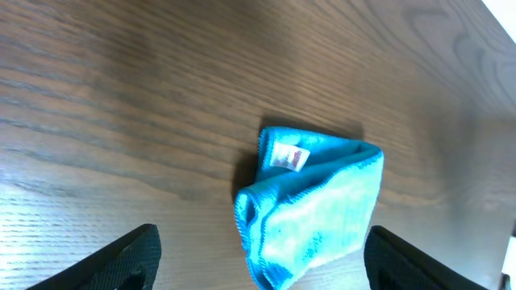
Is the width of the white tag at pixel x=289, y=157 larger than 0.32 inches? yes
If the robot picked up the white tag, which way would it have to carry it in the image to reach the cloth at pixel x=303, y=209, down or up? down
